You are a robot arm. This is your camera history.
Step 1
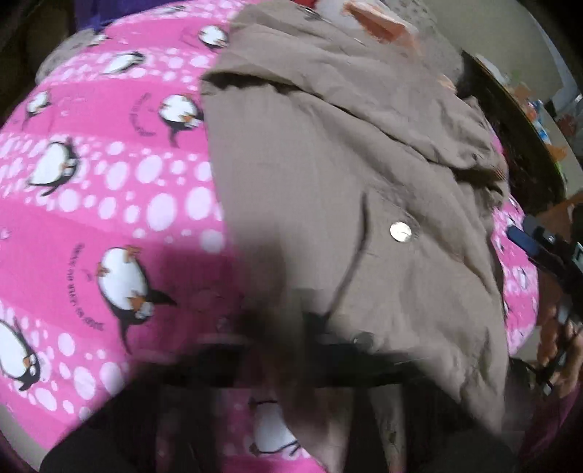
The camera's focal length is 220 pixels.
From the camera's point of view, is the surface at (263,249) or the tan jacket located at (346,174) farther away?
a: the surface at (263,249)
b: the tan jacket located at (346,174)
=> b
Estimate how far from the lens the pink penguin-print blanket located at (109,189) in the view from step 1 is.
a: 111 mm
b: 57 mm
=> a
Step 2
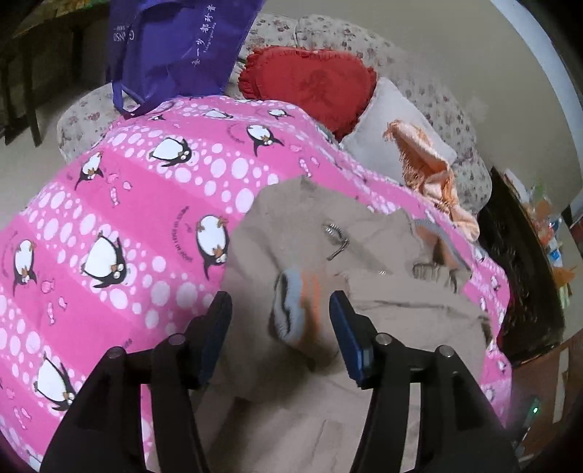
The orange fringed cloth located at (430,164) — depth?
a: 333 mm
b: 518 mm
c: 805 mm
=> b
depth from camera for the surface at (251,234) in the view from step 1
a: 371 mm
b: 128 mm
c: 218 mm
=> b
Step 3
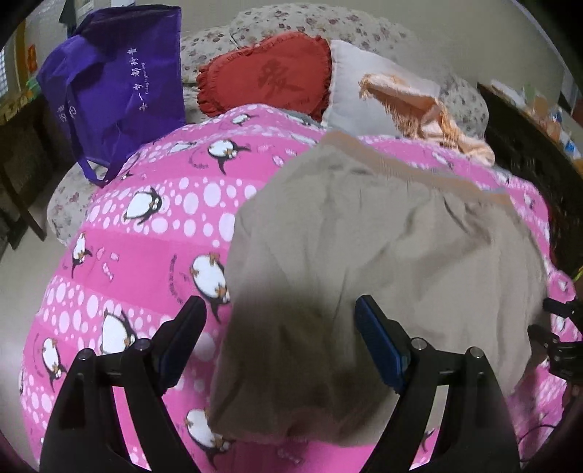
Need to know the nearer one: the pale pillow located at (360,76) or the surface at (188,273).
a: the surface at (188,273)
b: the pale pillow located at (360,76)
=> a
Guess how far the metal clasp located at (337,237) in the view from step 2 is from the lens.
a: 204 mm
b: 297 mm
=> a
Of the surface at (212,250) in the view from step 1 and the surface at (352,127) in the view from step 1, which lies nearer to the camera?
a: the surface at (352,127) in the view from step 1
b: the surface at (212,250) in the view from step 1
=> b
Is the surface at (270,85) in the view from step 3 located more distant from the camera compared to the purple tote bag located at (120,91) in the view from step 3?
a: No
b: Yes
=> b
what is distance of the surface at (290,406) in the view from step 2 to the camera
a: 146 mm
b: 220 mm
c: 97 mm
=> a
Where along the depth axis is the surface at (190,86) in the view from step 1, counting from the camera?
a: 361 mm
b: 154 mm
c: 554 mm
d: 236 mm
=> b
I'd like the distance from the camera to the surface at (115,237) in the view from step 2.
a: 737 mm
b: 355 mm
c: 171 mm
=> c
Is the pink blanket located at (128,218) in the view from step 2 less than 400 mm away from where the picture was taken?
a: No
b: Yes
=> b
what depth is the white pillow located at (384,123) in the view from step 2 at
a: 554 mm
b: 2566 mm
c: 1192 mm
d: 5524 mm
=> a
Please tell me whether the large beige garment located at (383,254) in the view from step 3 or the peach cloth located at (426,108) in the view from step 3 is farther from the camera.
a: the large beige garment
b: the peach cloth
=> b
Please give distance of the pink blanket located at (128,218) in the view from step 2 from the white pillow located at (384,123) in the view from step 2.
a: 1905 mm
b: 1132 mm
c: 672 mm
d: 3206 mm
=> c
